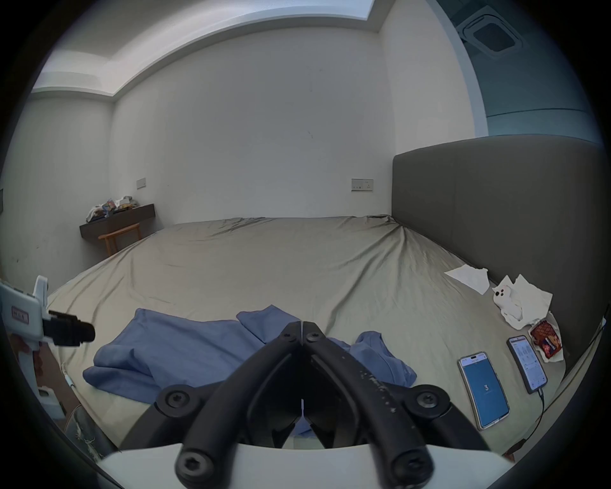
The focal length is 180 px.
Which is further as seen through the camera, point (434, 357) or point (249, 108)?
point (249, 108)

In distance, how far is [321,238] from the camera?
0.906 meters

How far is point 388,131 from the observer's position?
3.814ft

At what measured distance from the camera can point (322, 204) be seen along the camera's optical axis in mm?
1388

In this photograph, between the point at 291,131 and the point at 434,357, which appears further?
the point at 291,131

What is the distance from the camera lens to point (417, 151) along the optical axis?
83.0cm

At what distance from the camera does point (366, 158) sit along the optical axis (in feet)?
4.099

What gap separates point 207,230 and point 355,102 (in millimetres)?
1483

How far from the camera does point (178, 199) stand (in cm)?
139.5

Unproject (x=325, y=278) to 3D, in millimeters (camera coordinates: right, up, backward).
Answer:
(59, -102, -538)

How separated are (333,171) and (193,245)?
1091 mm

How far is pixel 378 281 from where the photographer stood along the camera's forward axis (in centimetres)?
50.5

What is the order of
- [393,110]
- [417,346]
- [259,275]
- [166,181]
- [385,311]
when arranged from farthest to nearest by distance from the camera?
[166,181] → [393,110] → [259,275] → [385,311] → [417,346]

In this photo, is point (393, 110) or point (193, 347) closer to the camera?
point (193, 347)

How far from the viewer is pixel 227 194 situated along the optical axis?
1375mm

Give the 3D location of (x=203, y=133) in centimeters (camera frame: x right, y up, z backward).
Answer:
(-87.9, 95.4, -119.6)

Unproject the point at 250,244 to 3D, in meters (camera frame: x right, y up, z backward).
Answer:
(-0.267, 0.002, -0.849)

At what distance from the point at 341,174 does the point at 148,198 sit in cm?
193.1

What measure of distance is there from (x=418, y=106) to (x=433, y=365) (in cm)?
131.1

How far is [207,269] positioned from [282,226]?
637 mm

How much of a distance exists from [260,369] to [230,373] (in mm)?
267

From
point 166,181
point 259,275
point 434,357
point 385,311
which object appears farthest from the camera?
point 166,181

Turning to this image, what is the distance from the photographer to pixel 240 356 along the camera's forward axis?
0.906ft
